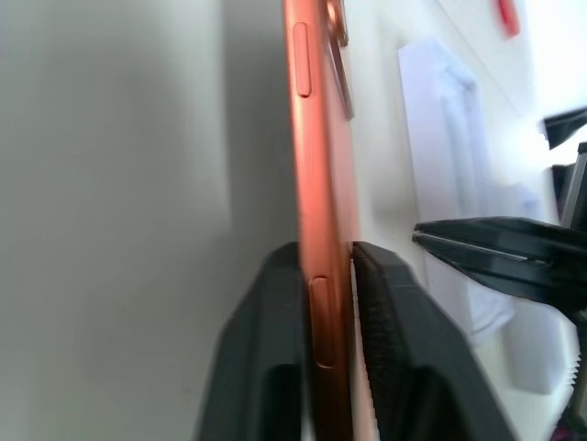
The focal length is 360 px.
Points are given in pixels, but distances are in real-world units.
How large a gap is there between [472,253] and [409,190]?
0.08 metres

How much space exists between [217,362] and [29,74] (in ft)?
0.24

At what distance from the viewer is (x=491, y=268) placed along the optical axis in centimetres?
14.2

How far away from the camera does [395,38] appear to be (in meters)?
0.23

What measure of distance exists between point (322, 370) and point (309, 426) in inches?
0.42

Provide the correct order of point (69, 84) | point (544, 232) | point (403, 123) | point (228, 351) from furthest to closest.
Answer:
1. point (403, 123)
2. point (544, 232)
3. point (69, 84)
4. point (228, 351)

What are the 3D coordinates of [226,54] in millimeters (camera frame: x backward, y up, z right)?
(-116, 54, -22)

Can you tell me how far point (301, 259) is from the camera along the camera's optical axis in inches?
2.98

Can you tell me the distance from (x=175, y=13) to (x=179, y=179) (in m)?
0.05

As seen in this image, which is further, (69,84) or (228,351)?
(69,84)

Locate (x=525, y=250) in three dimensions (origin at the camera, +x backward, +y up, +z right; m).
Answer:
(-0.143, -0.011, 0.092)

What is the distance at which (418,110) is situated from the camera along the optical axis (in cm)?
22.5

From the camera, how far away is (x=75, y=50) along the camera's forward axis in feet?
0.28

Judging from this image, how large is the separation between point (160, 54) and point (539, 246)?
154mm

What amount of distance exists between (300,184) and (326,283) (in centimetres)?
2.0

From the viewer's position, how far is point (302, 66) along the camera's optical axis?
0.07m

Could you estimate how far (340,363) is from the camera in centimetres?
7.0

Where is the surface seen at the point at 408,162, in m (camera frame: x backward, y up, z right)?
(-0.218, 0.036, 0.069)

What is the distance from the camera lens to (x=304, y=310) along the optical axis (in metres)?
0.07

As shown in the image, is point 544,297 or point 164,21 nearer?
point 164,21

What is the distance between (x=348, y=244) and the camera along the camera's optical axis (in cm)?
8.3

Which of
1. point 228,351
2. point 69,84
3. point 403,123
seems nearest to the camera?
point 228,351

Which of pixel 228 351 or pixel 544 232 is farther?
pixel 544 232
